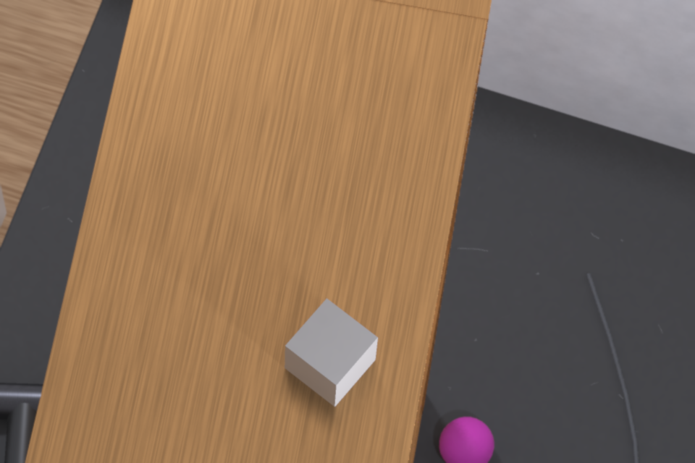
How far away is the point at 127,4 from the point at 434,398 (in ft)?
1.31

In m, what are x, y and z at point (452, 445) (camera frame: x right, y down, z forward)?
(0.076, 0.154, 2.038)

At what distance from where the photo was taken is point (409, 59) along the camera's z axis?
1478mm

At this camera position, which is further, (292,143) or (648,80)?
(648,80)

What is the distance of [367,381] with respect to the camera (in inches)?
55.49

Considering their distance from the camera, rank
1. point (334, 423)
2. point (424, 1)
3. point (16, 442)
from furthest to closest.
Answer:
point (16, 442) > point (424, 1) > point (334, 423)

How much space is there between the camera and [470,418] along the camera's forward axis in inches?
80.70

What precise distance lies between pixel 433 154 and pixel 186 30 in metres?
0.15

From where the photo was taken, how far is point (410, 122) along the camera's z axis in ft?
4.80

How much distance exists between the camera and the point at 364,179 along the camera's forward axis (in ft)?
4.76

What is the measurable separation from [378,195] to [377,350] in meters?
0.08

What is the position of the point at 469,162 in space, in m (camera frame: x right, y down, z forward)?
(0.093, -0.053, 2.162)

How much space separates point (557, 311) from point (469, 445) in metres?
0.14

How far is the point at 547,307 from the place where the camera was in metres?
2.12

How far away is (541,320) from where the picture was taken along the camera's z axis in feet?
6.94

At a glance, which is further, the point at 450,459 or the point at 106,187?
the point at 450,459

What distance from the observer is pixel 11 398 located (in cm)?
205.1
